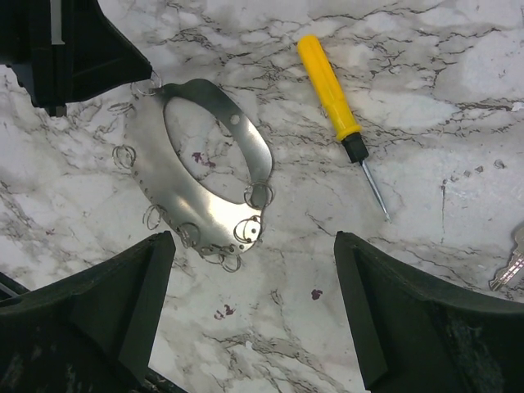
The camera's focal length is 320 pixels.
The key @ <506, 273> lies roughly 0.18 meters from the fingertips.
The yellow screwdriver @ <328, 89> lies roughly 0.13 meters from the fingertips.
